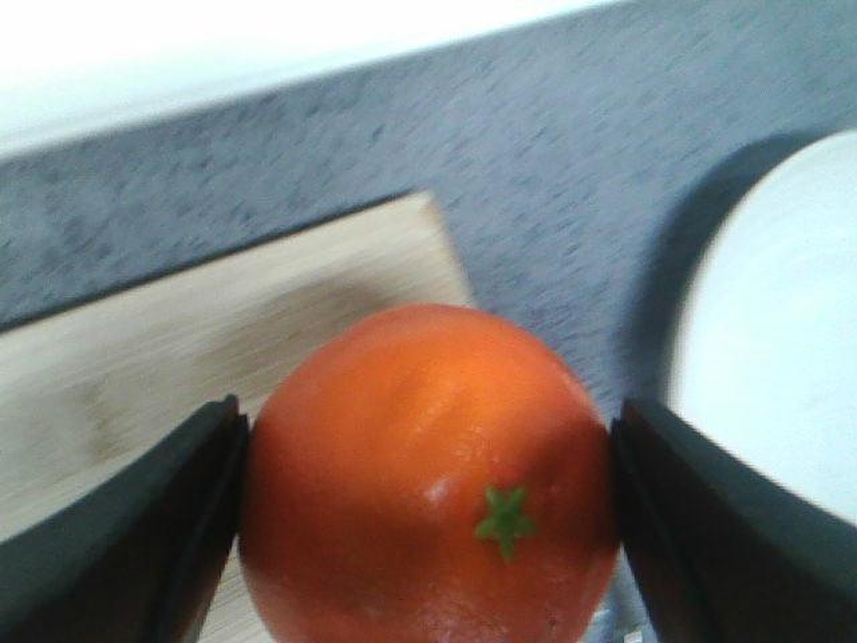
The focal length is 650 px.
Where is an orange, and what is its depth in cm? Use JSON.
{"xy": [426, 496], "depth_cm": 9.1}
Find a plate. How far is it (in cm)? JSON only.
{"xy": [763, 369], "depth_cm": 23.8}
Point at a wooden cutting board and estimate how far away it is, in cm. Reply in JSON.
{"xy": [102, 375], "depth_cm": 15.4}
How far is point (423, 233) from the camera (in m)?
0.184
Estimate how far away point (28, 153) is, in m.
0.166
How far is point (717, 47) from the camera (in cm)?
25.0
